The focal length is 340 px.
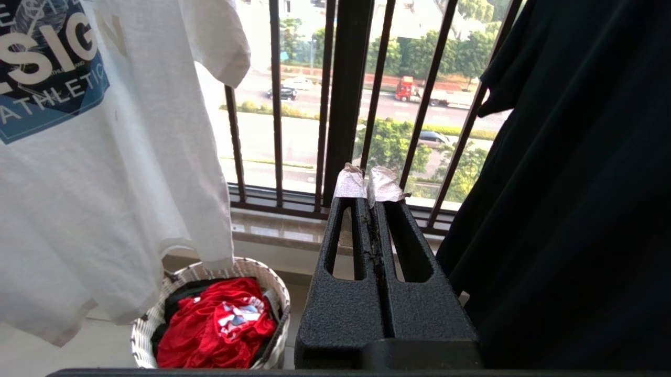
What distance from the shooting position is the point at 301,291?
132.7cm

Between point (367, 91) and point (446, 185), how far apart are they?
1.237 ft

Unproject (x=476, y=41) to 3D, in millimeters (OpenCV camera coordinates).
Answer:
(296, -317, 719)

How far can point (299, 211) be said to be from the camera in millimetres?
1197

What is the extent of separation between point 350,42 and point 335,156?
36.7cm

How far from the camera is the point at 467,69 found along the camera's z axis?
2.522 ft

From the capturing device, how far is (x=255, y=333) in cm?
83.9

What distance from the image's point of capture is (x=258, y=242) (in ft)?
3.877

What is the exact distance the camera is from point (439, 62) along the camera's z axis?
2.497 ft

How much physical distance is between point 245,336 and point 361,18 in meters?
0.784

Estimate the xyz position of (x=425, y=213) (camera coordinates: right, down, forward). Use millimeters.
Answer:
(300, 83, 1152)

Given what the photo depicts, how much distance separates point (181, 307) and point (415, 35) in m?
0.819

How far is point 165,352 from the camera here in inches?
28.63

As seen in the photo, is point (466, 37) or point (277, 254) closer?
point (466, 37)

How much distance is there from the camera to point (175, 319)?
765 millimetres

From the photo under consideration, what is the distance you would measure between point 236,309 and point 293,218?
0.439 meters

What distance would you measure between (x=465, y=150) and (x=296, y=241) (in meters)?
0.621

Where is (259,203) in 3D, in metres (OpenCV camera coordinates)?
(-0.276, 0.049, 1.205)

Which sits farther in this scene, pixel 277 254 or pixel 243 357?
pixel 277 254

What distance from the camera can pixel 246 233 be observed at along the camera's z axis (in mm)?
1167

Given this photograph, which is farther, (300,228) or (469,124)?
(300,228)
